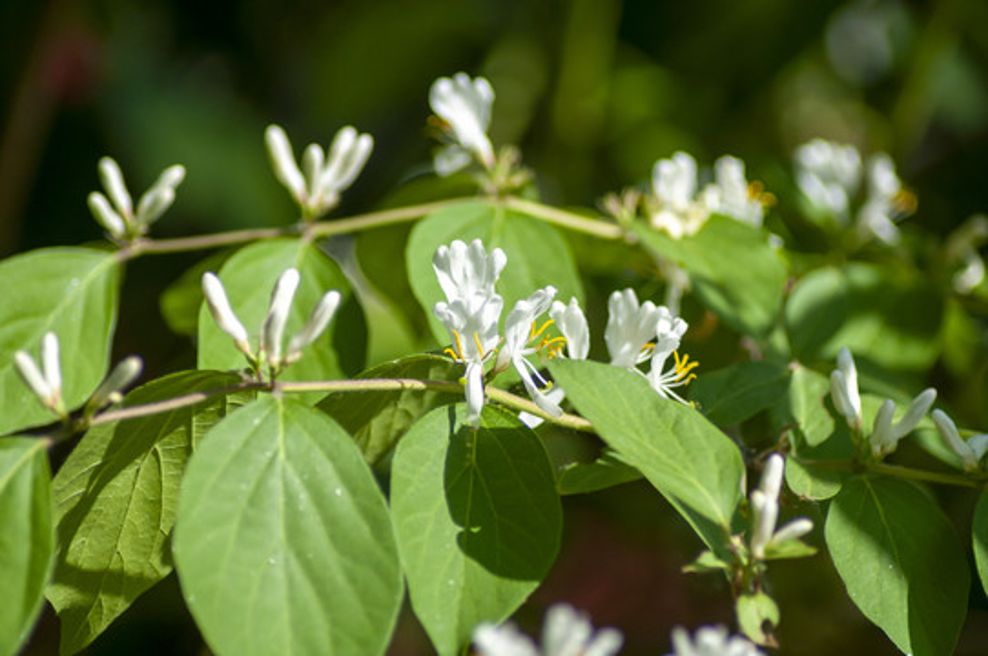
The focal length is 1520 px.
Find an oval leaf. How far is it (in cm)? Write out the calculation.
Pixel: (660, 443)
Endpoints: (558, 359), (733, 511)
Size in the image = sqrt((733 - 558)**2 + (511 - 359)**2) = 232 px
Physical size ~ 3.8 cm
Depth = focal length * physical size / size in the image = 1520 * 3.8 / 232 = 24.9 cm
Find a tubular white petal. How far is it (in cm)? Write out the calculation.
Pixel: (277, 314)
Endpoints: (268, 361), (290, 268)
Size in the image = sqrt((290 - 268)**2 + (361 - 268)**2) = 96 px
Physical size ~ 1.6 cm
Depth = focal length * physical size / size in the image = 1520 * 1.6 / 96 = 25.3 cm
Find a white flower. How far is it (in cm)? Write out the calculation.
Pixel: (522, 347)
Endpoints: (524, 299), (542, 410)
Size in the image = sqrt((542 - 524)**2 + (410 - 299)**2) = 112 px
Physical size ~ 1.9 cm
Depth = focal length * physical size / size in the image = 1520 * 1.9 / 112 = 25.8 cm
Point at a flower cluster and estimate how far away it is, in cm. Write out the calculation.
Pixel: (272, 321)
Endpoints: (212, 314), (325, 328)
Size in the image = sqrt((325 - 212)**2 + (328 - 314)**2) = 114 px
Physical size ~ 1.9 cm
Depth = focal length * physical size / size in the image = 1520 * 1.9 / 114 = 25.3 cm
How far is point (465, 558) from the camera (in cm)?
24.2
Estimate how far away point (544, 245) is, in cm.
31.6
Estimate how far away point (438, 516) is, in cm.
24.4
